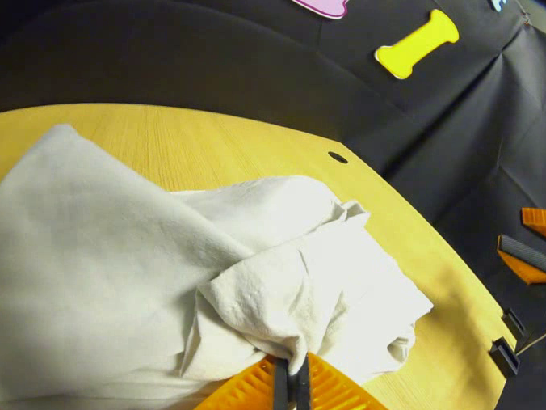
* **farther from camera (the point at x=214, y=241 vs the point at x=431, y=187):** the point at x=431, y=187
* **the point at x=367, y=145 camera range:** 73 cm
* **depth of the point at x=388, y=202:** 50 cm
